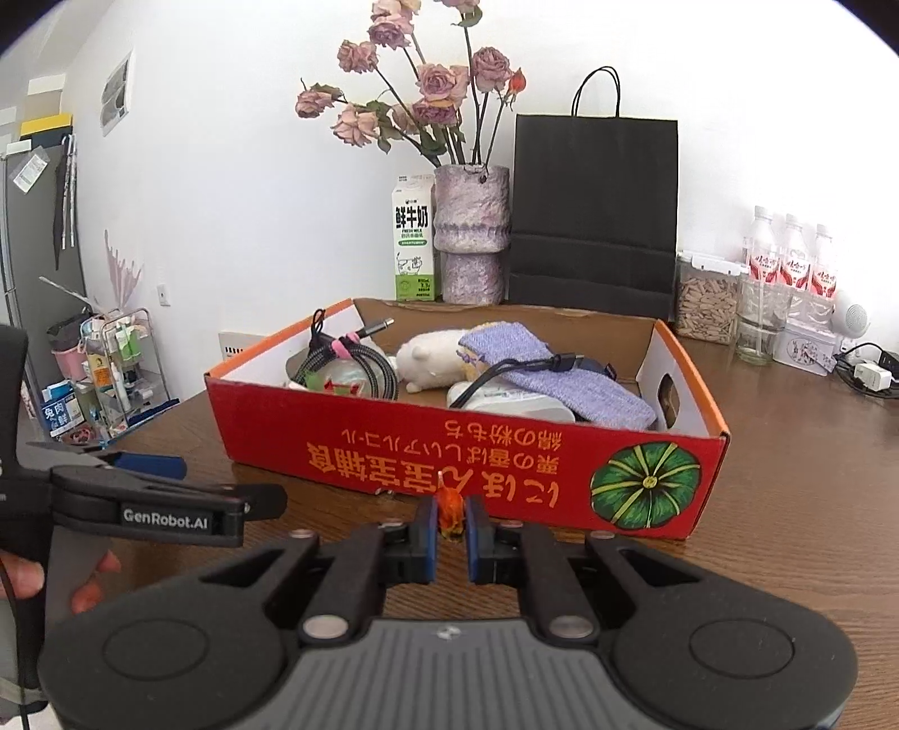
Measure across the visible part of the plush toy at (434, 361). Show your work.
Physical size ≈ 5.1 cm
Edge pixels: (429, 332), (439, 387)
Size in the image = √((439 - 429)² + (387 - 332)²) = 56 px
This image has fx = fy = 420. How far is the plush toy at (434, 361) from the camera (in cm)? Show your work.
Depth = focal length × physical size / size in the image = 420 × 5.1 / 56 = 38.2 cm
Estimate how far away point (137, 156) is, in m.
1.083
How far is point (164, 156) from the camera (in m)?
1.017
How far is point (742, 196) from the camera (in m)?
0.499
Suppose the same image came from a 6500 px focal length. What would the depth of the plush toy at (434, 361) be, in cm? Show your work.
Depth = focal length × physical size / size in the image = 6500 × 5.1 / 56 = 592.0 cm
